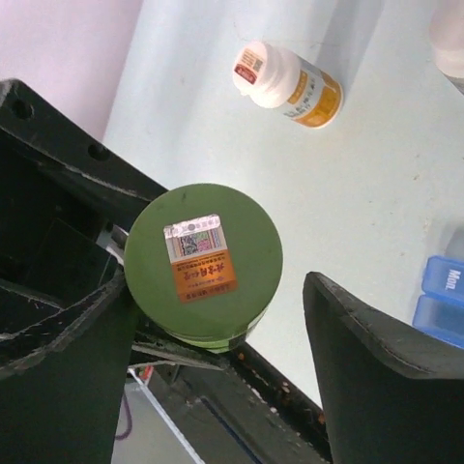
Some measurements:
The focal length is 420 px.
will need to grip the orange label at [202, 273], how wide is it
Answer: 1.2 centimetres
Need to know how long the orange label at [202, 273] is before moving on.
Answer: 1.8 centimetres
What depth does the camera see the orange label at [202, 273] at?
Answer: 12.5 centimetres
